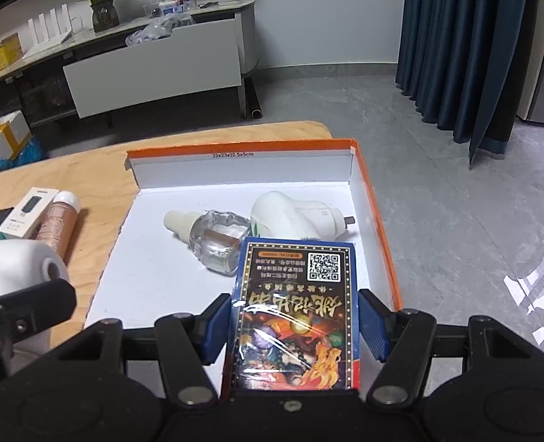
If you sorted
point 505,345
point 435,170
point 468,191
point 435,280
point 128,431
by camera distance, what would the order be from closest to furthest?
point 128,431
point 505,345
point 435,280
point 468,191
point 435,170

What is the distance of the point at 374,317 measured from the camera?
0.351 ft

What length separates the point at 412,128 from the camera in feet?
3.761

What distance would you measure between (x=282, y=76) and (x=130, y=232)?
1.403 m

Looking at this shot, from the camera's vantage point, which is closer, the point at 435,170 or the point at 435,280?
the point at 435,280

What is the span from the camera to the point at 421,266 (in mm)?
711

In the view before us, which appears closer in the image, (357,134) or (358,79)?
(357,134)

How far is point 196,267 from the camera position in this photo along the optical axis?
0.856ft

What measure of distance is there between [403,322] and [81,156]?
0.466 metres

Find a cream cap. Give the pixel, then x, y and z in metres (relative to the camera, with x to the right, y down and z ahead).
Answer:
(180,223), at (-0.074, 0.002, 0.262)

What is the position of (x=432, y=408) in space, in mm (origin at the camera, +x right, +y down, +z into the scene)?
(28, 34, 48)

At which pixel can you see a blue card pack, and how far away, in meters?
(298, 302), 0.132 meters

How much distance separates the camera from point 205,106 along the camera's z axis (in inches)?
52.99

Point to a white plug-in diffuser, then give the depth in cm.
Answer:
[295, 213], 22.0 cm

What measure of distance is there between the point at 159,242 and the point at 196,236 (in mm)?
53

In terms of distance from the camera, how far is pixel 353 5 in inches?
49.07

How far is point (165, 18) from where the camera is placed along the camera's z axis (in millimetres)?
913

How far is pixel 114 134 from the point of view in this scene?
125.4 centimetres

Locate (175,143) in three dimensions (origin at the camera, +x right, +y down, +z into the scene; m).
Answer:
(-0.125, -0.099, 0.408)

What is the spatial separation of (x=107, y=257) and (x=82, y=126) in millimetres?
1387
